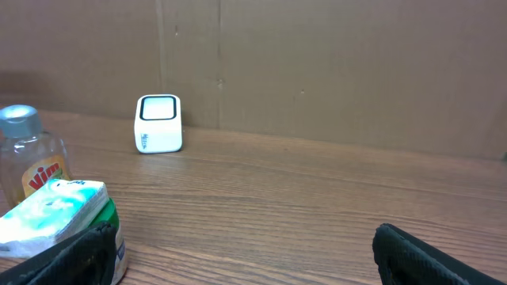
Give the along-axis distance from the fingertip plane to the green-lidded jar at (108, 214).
0.119 m
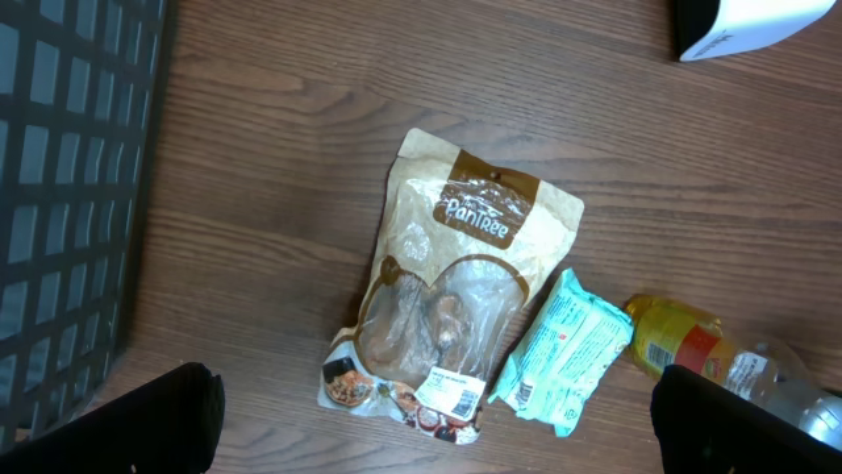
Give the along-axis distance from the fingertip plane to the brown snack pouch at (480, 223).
0.232 m
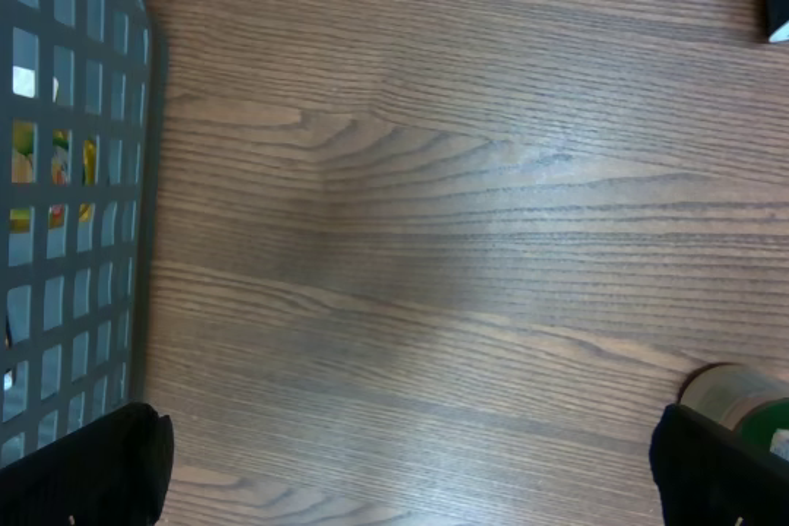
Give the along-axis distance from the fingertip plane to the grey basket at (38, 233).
0.129 m
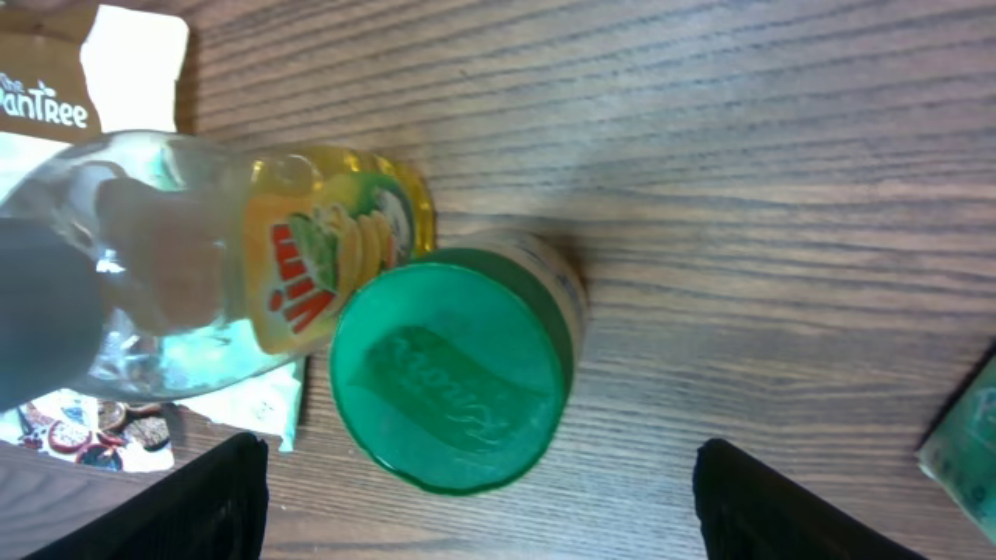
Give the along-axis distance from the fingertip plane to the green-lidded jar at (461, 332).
0.041 m
